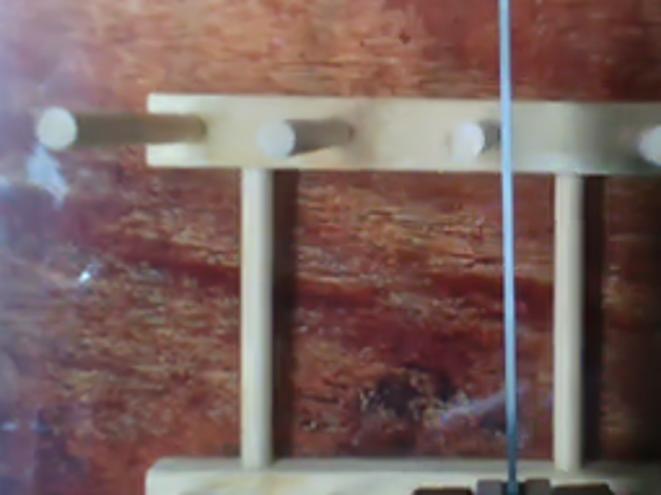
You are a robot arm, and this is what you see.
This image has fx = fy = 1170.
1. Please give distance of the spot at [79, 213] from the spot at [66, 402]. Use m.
0.059 m
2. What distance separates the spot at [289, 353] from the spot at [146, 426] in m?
0.050 m
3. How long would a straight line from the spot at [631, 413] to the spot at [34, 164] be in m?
0.199 m
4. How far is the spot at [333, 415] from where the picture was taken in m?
0.374 m
